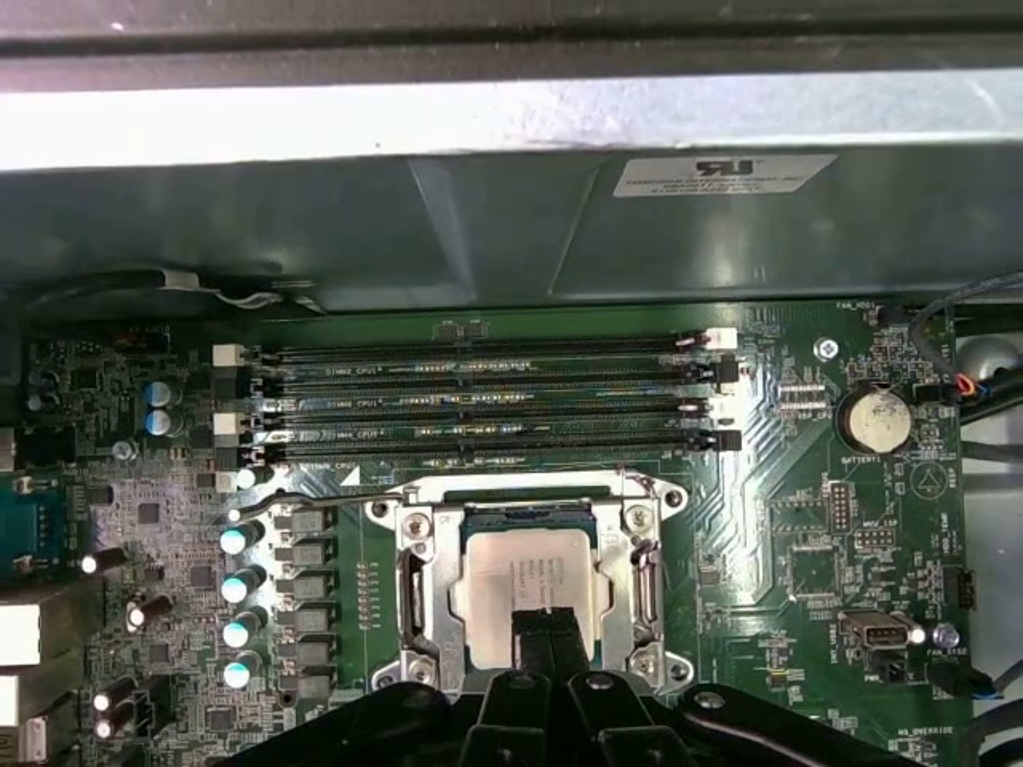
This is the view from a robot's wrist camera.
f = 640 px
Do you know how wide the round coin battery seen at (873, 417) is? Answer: Roughly 1 in.
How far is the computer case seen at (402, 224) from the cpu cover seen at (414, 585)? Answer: Estimated: 5 in.
